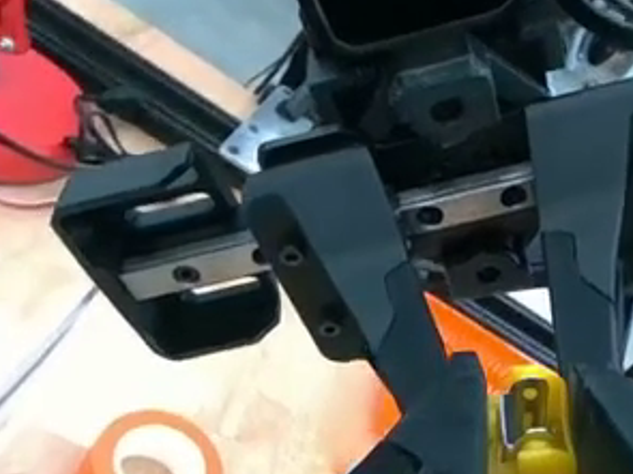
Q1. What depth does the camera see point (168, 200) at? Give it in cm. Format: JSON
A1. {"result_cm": 17.7}

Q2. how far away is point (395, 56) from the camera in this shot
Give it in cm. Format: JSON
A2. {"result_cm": 15.7}

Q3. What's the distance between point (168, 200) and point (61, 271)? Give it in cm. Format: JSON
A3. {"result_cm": 29.1}

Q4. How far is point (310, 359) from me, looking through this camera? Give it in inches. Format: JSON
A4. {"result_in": 19.2}

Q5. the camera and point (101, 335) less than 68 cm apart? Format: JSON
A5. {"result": true}

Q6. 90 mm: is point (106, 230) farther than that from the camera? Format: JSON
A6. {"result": true}

